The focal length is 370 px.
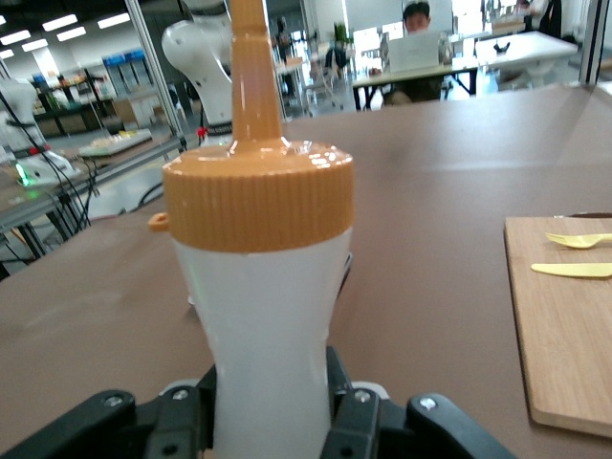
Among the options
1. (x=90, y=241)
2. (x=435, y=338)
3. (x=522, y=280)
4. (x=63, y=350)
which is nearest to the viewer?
(x=435, y=338)

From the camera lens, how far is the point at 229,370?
102mm

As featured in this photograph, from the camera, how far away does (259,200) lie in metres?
0.078

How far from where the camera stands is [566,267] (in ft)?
1.367

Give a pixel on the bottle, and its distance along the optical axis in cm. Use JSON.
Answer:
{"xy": [267, 324], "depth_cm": 9.2}

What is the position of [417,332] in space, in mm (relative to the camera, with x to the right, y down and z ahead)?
(118, 109, 399)

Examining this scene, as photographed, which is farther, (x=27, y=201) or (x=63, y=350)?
(x=27, y=201)

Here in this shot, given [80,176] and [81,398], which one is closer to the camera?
[81,398]

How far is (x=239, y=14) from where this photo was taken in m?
0.090

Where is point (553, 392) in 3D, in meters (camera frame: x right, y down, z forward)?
(0.196, 0.129, 0.294)

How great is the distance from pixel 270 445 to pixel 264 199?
73 millimetres

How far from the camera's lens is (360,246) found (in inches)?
22.96

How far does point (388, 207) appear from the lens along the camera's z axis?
2.259 feet

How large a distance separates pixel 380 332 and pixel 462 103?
1215mm

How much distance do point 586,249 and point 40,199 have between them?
163.8 centimetres

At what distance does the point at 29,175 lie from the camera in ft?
4.865

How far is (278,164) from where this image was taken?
8.0 centimetres

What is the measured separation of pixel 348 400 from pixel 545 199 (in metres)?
0.628
